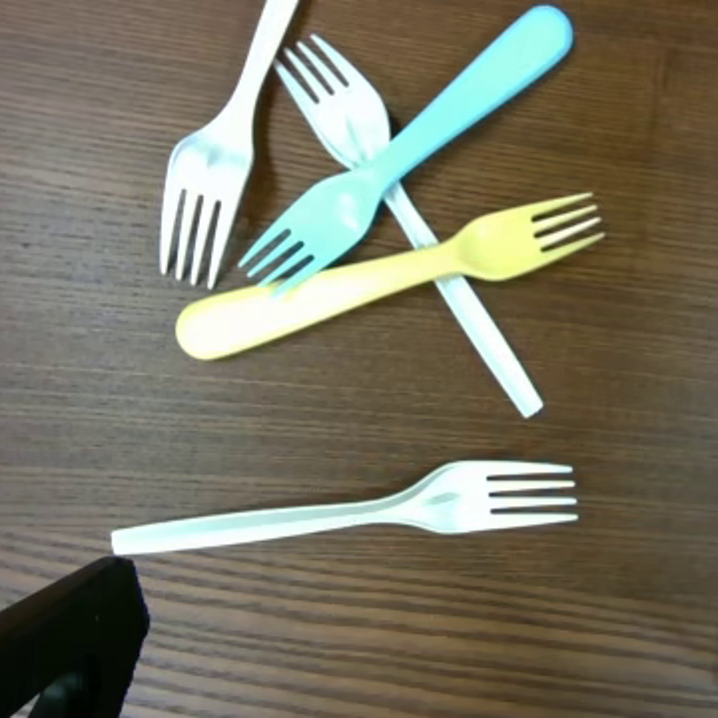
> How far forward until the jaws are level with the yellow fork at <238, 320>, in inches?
The approach depth from the fingertips to the yellow fork at <238, 320> is about 5.7 inches.
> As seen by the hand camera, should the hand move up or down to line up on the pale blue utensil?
In the gripper's camera frame, the direction toward the pale blue utensil is up.
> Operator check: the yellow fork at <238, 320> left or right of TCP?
In the photo, the yellow fork at <238, 320> is found to the left of the gripper.
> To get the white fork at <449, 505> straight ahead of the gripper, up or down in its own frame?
In the gripper's frame, pointing straight at the white fork at <449, 505> requires the gripper to move down.
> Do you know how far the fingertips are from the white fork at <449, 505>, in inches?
The white fork at <449, 505> sits 5.8 inches from the gripper's fingertips.
